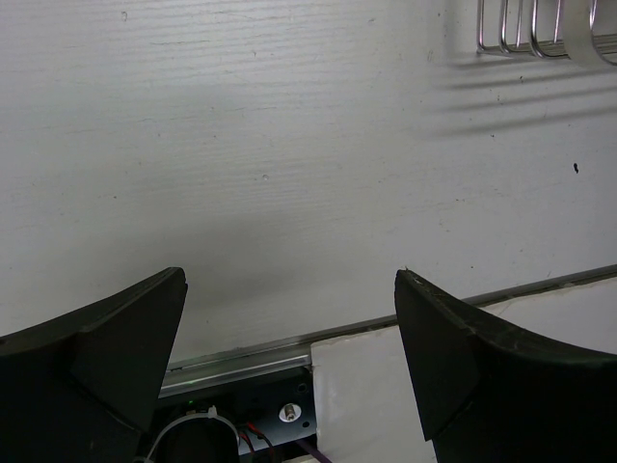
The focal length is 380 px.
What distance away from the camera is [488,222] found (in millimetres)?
319

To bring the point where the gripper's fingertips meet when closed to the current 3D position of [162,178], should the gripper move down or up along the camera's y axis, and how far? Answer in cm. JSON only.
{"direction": "up", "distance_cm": 5.4}

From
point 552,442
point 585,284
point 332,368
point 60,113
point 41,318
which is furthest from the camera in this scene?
point 585,284

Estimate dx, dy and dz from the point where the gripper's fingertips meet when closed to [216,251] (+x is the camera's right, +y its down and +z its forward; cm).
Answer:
(-5.5, -0.5, 12.2)

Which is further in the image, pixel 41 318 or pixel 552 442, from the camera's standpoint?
pixel 41 318

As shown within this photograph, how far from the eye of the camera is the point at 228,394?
30.6 cm

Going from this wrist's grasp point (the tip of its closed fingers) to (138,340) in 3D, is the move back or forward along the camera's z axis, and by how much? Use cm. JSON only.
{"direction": "back", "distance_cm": 4.1}

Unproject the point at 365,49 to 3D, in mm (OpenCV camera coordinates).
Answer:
(43, -124, 252)

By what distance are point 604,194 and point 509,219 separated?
3.99 inches

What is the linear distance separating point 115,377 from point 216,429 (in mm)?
218

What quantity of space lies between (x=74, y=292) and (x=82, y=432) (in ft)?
0.676

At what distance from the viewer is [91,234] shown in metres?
0.249

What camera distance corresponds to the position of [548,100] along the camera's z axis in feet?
0.973

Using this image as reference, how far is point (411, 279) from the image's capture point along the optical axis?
12.9cm

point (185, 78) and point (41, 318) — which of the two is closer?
point (185, 78)

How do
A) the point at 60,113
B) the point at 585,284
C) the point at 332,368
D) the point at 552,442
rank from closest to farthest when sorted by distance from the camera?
the point at 552,442 < the point at 60,113 < the point at 332,368 < the point at 585,284

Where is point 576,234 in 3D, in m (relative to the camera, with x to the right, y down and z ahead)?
(0.256, 0.000, 0.348)

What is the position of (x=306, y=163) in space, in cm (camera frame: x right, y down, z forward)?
(0.3, -5.0, 26.7)

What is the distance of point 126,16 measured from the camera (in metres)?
0.216

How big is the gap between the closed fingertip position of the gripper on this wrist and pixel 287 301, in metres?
0.152

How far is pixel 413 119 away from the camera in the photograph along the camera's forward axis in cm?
27.5

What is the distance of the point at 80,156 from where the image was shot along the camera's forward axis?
233mm

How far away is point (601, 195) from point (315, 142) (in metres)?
0.275

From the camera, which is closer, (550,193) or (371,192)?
(371,192)

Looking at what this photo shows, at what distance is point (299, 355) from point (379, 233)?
0.120m

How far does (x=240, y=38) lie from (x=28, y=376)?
22.2cm

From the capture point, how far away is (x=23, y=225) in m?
0.238
